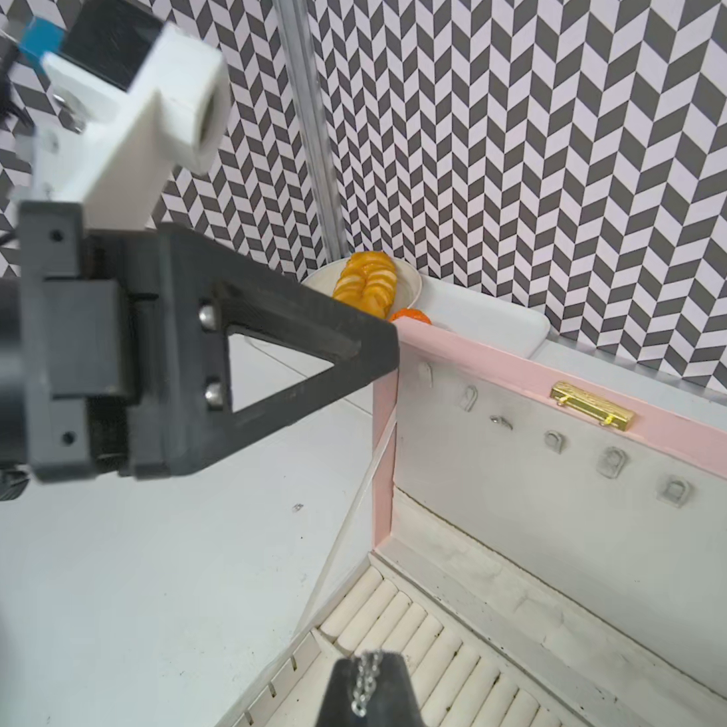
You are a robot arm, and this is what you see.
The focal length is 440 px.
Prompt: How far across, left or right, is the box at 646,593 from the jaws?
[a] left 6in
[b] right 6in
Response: b

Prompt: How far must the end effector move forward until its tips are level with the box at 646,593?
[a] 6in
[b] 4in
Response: b

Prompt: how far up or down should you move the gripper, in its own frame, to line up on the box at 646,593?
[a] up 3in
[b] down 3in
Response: b

